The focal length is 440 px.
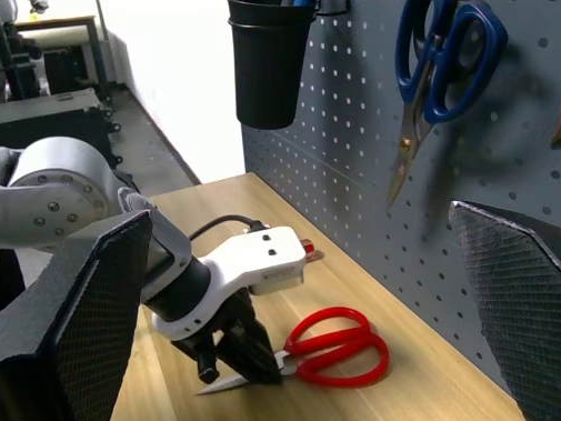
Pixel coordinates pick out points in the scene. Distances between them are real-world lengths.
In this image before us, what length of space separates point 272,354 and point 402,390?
0.353 ft

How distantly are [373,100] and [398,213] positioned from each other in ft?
0.362

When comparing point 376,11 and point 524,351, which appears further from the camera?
point 376,11

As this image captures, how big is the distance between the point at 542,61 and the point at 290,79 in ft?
0.710

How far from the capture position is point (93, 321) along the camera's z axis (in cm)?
6.9

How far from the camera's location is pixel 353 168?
477 millimetres

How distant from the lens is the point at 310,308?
0.450 metres

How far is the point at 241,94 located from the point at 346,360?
0.269 metres

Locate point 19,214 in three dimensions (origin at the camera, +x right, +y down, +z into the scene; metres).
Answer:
(-0.148, 0.003, 0.241)

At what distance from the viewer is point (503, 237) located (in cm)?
8.5

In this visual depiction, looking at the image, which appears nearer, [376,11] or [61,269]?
[61,269]

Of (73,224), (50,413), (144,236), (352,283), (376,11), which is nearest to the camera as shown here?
(50,413)

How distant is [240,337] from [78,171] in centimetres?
18.3

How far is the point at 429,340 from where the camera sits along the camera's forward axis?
401mm

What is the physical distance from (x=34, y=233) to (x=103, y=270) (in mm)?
209

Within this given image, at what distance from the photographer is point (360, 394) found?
1.172ft

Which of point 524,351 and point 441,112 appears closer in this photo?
point 524,351

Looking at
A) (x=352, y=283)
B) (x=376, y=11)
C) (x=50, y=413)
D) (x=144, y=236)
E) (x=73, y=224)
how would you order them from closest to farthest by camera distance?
(x=50, y=413) < (x=144, y=236) < (x=73, y=224) < (x=376, y=11) < (x=352, y=283)

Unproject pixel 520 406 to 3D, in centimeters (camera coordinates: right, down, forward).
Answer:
(4.4, 3.6, 8.2)

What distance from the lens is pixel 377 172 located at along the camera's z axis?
0.437 meters

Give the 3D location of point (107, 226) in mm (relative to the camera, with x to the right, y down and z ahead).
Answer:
(-35, 3, 87)

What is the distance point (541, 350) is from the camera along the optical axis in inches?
2.99

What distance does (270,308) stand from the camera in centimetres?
45.3
